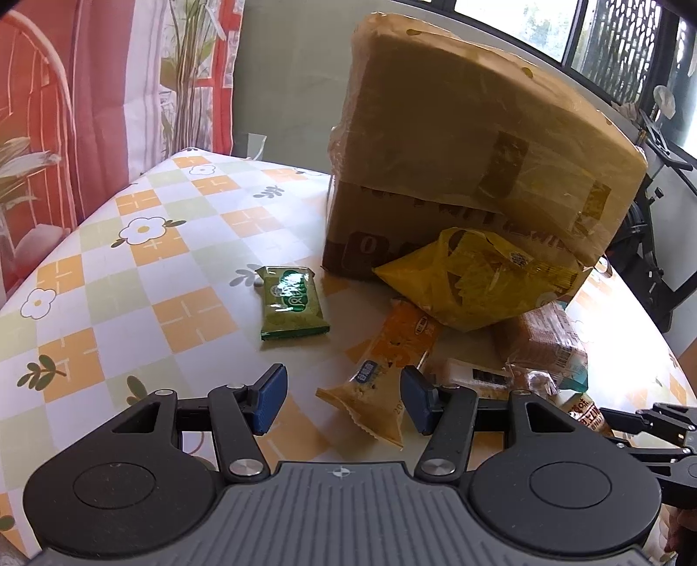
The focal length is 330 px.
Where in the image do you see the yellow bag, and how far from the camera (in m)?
(475,279), 0.193 m

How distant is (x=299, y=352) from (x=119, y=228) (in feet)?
0.83

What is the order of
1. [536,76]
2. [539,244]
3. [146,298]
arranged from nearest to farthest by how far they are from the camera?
1. [536,76]
2. [146,298]
3. [539,244]

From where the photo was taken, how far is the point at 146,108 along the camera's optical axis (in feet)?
1.27

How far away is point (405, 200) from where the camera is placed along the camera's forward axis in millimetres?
247

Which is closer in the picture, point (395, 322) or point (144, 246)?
point (395, 322)

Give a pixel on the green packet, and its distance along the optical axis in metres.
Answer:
(291, 303), 0.247 metres

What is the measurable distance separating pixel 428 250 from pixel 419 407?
0.542ft

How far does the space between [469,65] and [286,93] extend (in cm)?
128.9

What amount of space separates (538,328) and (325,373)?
0.18m

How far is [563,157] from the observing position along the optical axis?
20.6cm

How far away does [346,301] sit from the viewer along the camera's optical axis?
0.28 meters

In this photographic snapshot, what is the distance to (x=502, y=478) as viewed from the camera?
5.3cm

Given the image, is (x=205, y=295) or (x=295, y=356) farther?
(x=205, y=295)

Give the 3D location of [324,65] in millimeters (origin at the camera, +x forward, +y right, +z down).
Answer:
(1121, -73, -967)

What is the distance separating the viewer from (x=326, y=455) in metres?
0.18

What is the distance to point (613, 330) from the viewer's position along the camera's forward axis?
345 millimetres

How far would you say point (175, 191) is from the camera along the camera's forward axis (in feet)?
1.22

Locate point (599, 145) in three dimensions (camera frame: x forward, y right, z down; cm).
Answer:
(19.1, 22.0, -12.8)
